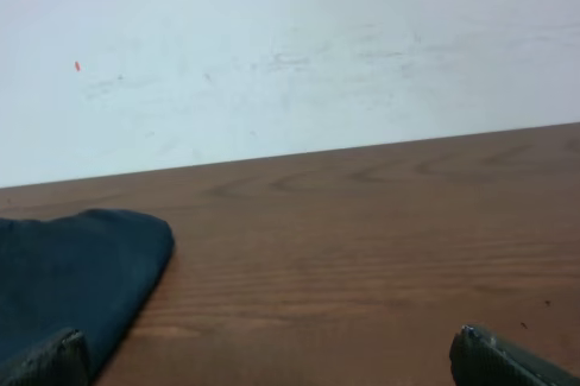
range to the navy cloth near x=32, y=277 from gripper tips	12.9 in
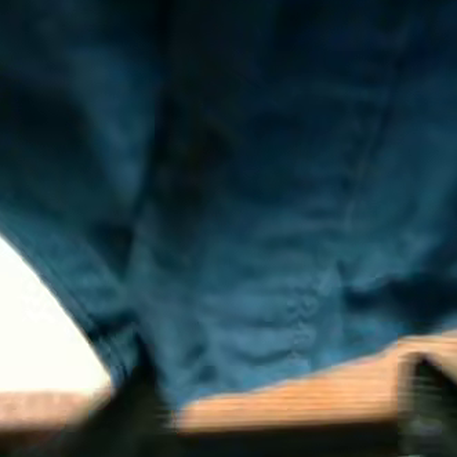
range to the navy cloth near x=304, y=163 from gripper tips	1.8 in
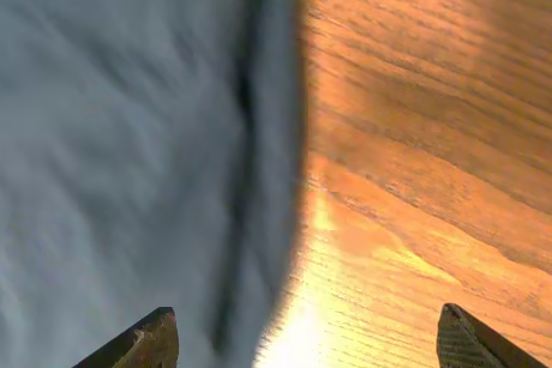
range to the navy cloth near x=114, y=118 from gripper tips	5.5 in
